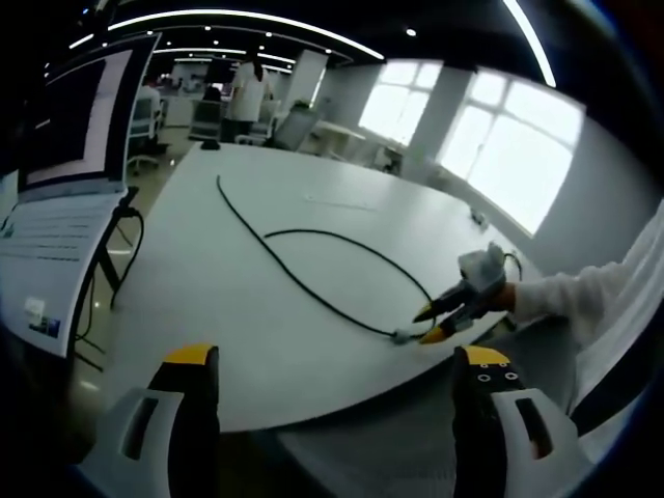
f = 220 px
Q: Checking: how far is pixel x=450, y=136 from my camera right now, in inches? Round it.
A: Roughly 96 inches from the viewpoint.
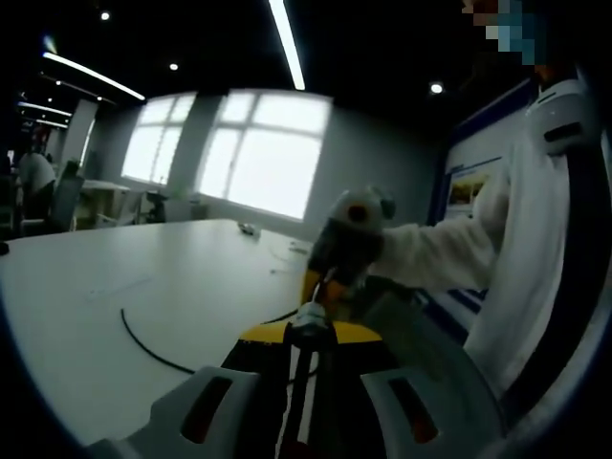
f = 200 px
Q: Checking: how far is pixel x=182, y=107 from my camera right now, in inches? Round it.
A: Roughly 97 inches from the viewpoint.
